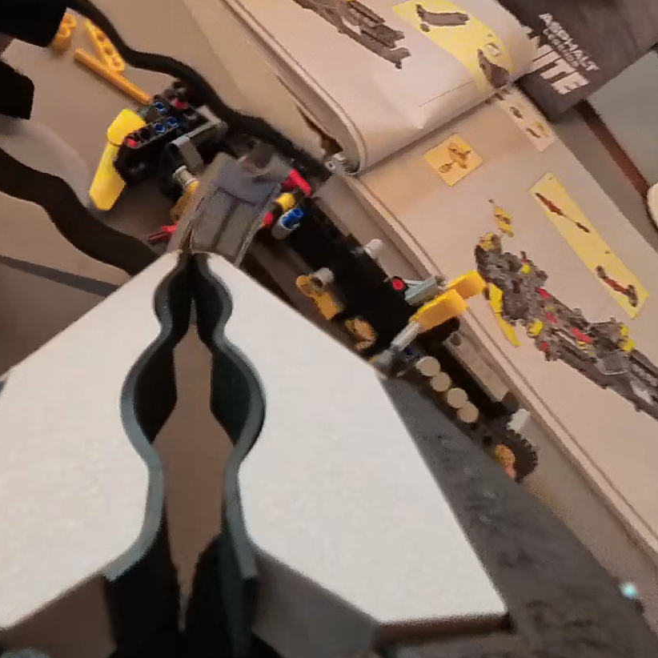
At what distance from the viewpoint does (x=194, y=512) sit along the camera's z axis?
22.7 cm

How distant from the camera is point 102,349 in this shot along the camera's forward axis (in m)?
0.097

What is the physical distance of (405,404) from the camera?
0.314ft

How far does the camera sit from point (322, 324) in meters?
0.290

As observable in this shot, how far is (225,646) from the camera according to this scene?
0.203 meters

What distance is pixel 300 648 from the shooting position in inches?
2.80

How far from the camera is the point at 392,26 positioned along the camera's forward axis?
0.406 meters

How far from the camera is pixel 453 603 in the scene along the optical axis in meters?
0.070
